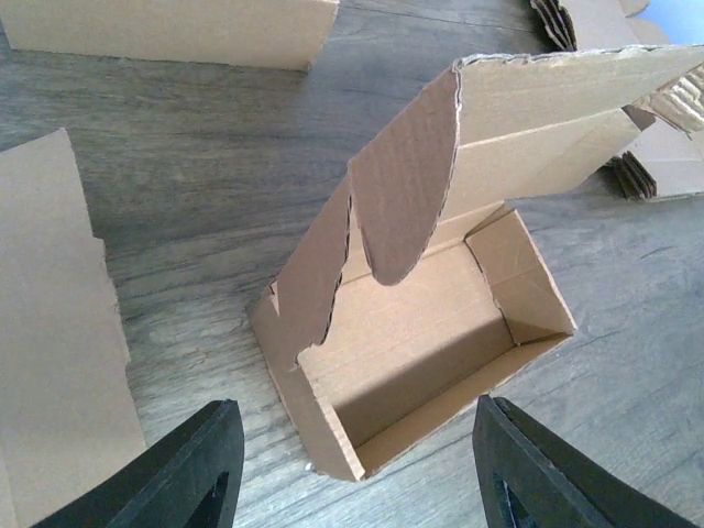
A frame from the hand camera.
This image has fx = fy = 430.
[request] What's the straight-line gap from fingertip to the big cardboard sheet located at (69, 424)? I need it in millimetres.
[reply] 143 millimetres
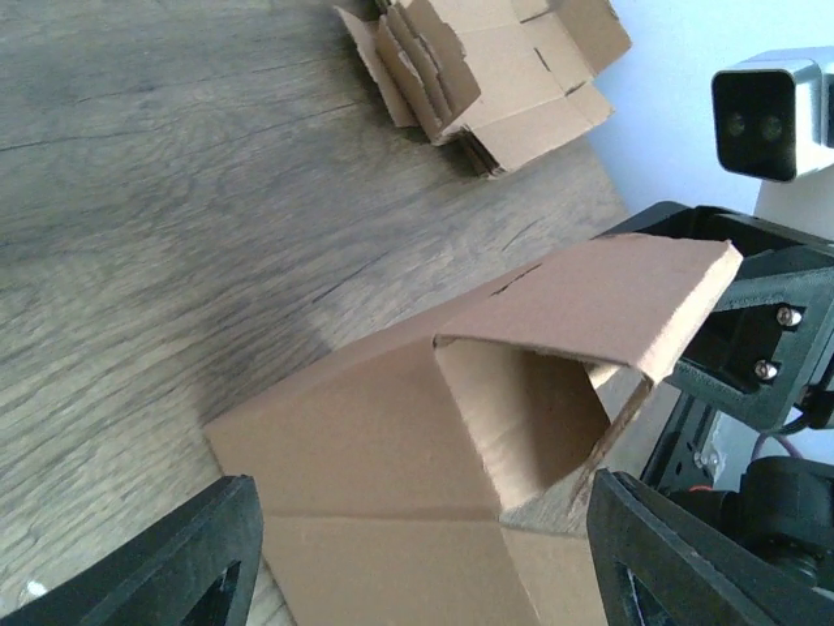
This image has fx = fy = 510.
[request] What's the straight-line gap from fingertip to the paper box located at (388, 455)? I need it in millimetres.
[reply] 77 millimetres
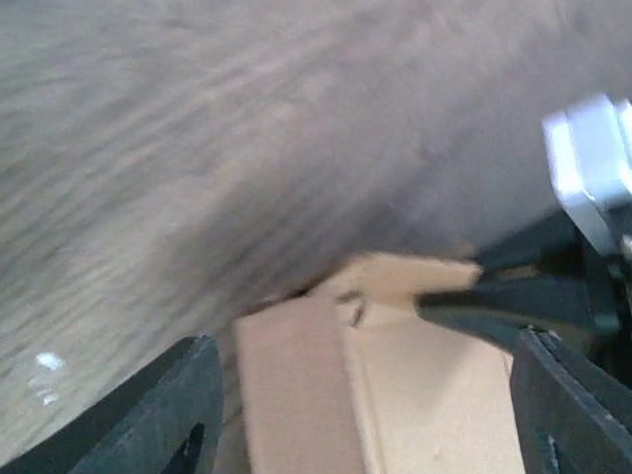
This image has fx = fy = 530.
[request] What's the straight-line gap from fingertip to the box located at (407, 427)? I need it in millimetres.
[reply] 225 millimetres
